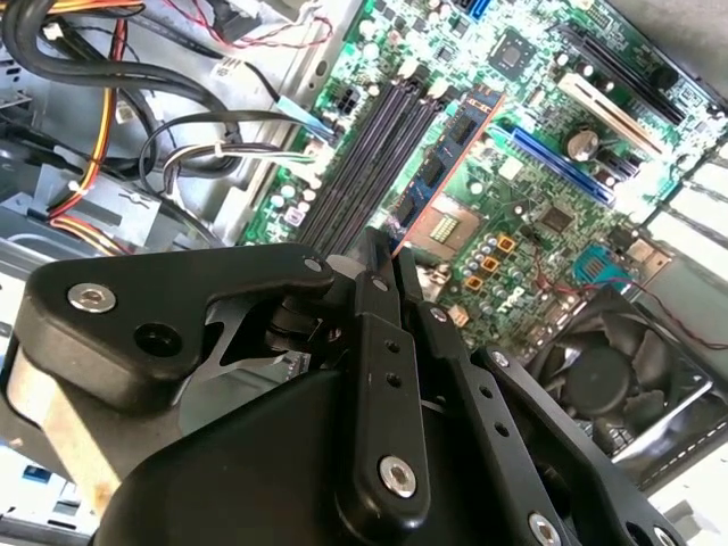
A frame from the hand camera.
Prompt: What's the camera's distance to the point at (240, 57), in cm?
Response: Approx. 26.2 cm.

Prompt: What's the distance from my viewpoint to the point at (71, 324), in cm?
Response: Approx. 6.2 cm.

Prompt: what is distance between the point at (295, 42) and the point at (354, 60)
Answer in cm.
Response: Approx. 3.7 cm.

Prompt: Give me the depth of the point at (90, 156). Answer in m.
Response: Approx. 0.223 m.

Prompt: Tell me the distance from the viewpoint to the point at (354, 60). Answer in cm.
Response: Approx. 25.9 cm.

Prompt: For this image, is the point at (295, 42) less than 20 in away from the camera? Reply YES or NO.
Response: YES.

